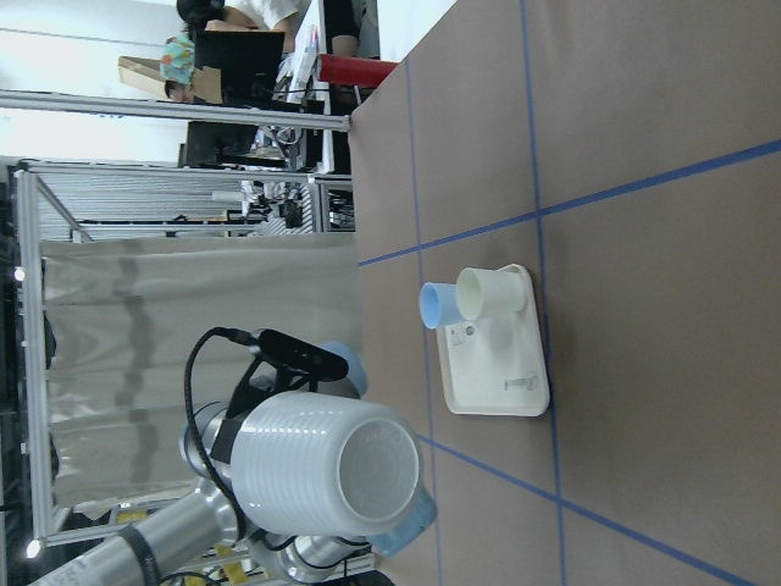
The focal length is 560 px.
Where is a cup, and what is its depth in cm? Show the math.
Pixel: (486, 293)
Edge pixels: (457, 293), (526, 293)
Apparent size = 526 − 457 = 69 px
Physical size ≈ 10.1 cm
Depth = focal length × physical size / apparent size = 560 × 10.1 / 69 = 82.0 cm
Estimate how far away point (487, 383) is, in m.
0.927
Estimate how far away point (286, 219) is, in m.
2.388
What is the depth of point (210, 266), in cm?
193.9
